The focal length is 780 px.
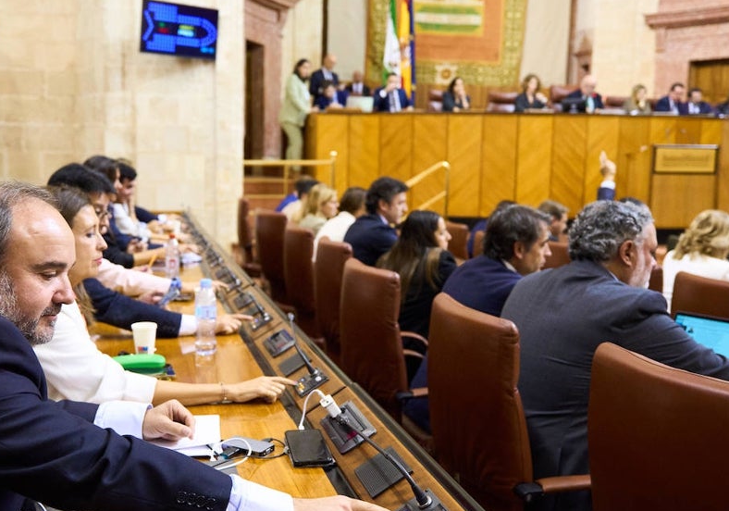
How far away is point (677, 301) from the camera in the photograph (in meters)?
3.25

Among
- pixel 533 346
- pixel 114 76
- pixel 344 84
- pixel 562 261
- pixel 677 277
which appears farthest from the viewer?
pixel 344 84

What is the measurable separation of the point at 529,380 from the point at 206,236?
359 centimetres

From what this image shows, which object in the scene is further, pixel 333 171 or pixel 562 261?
pixel 333 171

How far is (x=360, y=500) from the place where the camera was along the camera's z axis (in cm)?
129

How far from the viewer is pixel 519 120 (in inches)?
373

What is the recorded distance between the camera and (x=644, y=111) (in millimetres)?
10323

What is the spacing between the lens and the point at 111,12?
23.6ft

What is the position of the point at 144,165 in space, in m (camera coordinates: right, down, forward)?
(-2.19, -0.90, 7.56)

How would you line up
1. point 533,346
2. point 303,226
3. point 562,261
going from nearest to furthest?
point 533,346
point 562,261
point 303,226

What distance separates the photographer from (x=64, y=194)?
2.10m

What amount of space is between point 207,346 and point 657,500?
1421mm

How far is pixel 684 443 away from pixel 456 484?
0.40 meters

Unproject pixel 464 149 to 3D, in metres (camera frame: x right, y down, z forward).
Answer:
(1.19, -1.27, 9.44)

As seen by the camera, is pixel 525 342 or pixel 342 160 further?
pixel 342 160

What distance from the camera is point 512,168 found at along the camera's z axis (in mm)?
9473

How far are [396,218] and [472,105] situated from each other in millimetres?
9446

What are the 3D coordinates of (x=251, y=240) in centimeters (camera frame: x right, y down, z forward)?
(-102, -14, 690)

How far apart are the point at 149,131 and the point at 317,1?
5.61m

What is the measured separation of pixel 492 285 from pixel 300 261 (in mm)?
1677

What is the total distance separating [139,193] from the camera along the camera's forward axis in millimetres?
7560

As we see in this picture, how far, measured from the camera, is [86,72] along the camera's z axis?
7.42 meters

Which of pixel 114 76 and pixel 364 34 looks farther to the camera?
pixel 364 34
